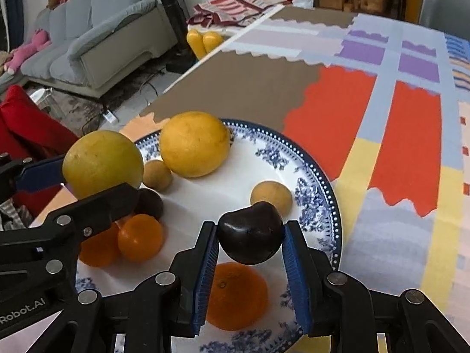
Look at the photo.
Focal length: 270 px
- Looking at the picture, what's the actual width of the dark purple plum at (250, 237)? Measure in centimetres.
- Approx. 3 cm.
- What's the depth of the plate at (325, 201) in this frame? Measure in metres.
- Approx. 0.17 m.
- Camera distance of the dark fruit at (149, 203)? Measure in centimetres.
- Approx. 18 cm.
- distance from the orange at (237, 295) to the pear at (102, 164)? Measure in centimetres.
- Approx. 10 cm.
